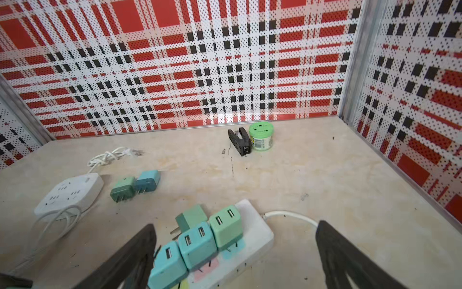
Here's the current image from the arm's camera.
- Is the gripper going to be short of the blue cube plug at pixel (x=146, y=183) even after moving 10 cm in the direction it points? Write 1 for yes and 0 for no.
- 1
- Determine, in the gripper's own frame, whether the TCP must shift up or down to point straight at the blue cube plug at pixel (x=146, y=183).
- down
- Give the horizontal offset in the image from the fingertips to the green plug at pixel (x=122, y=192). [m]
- left 0.240 m
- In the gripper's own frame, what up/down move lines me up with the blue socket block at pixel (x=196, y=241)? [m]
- down 0.102 m
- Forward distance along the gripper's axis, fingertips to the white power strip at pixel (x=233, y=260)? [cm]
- about 6.4 cm
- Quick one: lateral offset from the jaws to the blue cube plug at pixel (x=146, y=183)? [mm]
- left 192 mm
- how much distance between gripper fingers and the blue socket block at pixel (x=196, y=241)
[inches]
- about 5.0 in
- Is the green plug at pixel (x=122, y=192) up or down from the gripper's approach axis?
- down
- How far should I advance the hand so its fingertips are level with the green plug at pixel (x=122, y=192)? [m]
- about 0.209 m
